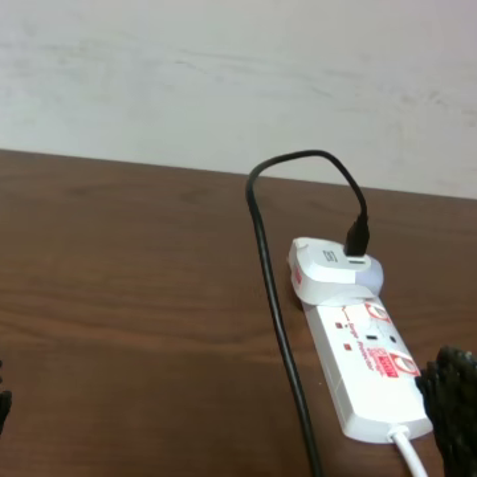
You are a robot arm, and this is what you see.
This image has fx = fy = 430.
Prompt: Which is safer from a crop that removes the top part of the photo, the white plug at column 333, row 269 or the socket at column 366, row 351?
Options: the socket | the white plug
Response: the socket

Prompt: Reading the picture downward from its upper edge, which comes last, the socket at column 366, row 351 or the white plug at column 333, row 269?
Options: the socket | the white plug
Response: the socket

